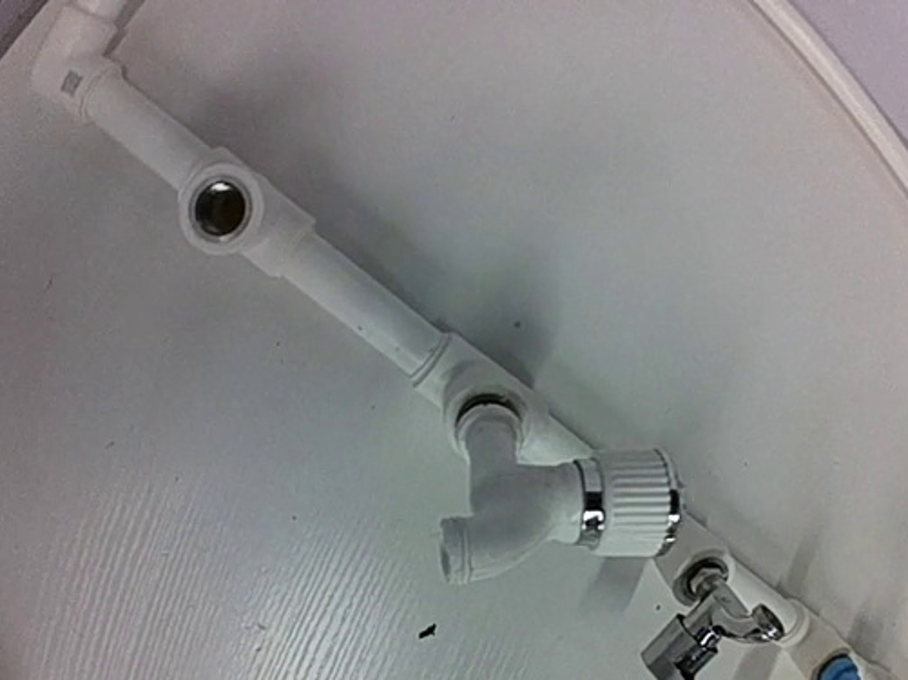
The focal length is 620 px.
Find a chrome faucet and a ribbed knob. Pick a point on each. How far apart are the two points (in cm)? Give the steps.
Chrome faucet: at (684, 644), depth ≈ 28.8 cm
Ribbed knob: at (640, 485), depth ≈ 19.9 cm
Gap across the image ≈ 9.8 cm
Depth gap = 28.8 - 19.9 = 8.9 cm
Straight-line distance = √(gap across the image² + depth gap²) = √(9.8² + 8.9²) = 13.2 cm
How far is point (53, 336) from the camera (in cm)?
23.3
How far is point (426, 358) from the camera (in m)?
0.287
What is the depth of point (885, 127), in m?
0.453
